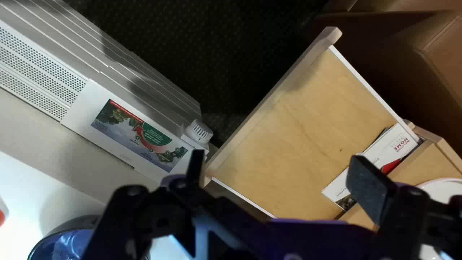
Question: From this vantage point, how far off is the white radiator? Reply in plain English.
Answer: Roughly 20.1 in from the viewpoint.

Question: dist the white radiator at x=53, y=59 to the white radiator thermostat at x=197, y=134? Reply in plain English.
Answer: Just about 12.8 in.

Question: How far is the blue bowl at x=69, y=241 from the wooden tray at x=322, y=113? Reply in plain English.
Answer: About 20.5 in.

